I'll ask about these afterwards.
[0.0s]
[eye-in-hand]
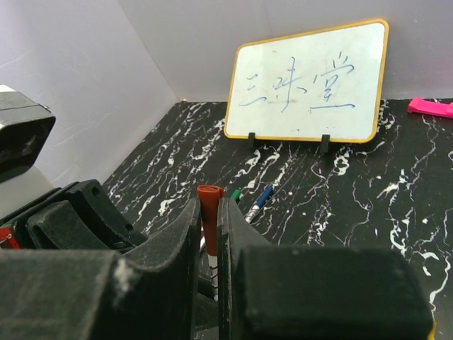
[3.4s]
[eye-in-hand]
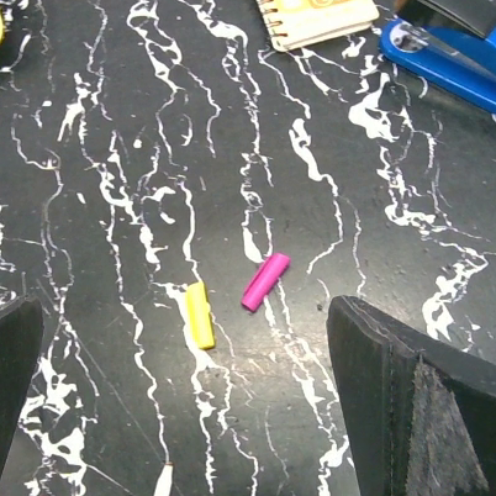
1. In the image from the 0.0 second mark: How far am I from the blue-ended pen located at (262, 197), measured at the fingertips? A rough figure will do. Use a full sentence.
The straight-line distance between the gripper tips and the blue-ended pen located at (262, 197) is 33 cm.
